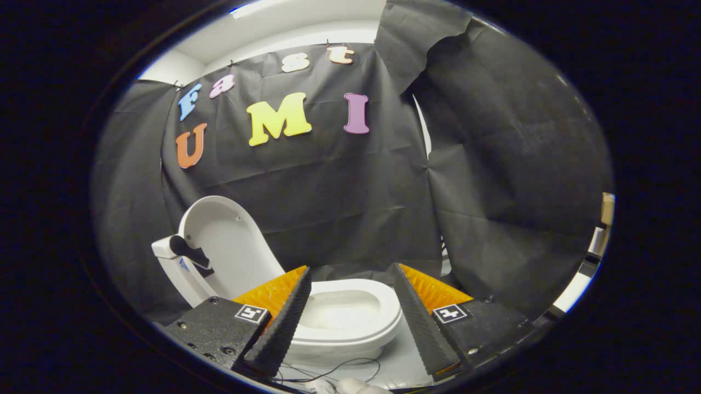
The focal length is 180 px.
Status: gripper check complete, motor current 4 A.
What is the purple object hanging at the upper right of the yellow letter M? A letter I
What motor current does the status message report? The status message reports a motor current of 4 A.
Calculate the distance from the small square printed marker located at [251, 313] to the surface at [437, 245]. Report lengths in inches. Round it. Approximately 45 inches.
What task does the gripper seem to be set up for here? Operating a toilet, perhaps its lid
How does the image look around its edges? The wide-angle fisheye view is surrounded by a dark black border.
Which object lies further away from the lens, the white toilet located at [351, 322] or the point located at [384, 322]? The white toilet.
